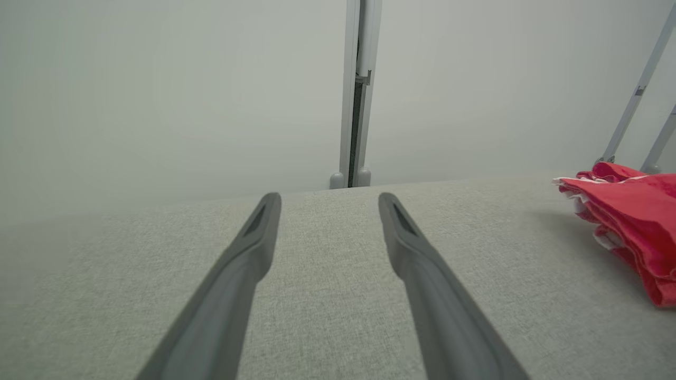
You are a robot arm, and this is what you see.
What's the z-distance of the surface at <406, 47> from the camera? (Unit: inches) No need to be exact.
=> approximately 24 in
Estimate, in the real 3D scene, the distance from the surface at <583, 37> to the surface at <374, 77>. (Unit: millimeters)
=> approximately 658 mm
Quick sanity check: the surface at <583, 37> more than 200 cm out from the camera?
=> nope
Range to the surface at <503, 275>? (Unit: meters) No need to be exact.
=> approximately 0.23 m
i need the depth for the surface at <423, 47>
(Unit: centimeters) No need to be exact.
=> approximately 63 cm
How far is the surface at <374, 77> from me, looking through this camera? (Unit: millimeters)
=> approximately 641 mm
